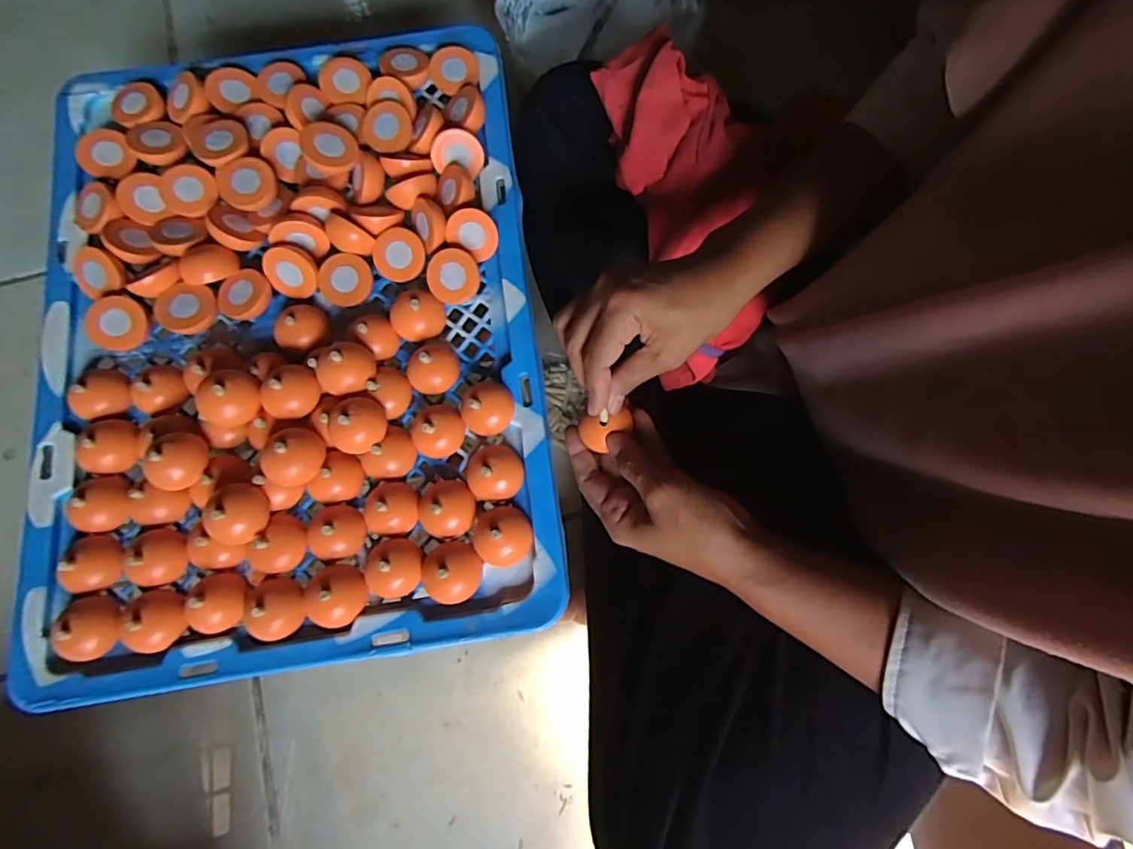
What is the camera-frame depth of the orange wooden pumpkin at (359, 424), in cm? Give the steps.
Edge pixels: (325, 426), (387, 426)
Real size parallel to the image plane ≈ 4.2 cm
Apparent size = 387 − 325 = 62 px
Focal length ≈ 560 px
Depth = focal length × real size / apparent size = 560 × 4.2 / 62 = 37.9 cm
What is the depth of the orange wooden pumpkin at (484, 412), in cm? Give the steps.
Edge pixels: (487, 379), (487, 437)
Real size parallel to the image plane ≈ 4.0 cm
Apparent size = 437 − 379 = 58 px
Depth = focal length × real size / apparent size = 560 × 4.0 / 58 = 38.6 cm
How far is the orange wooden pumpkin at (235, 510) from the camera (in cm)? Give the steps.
Edge pixels: (201, 514), (270, 514)
Real size parallel to the image plane ≈ 4.4 cm
Apparent size = 270 − 201 = 69 px
Depth = focal length × real size / apparent size = 560 × 4.4 / 69 = 35.7 cm
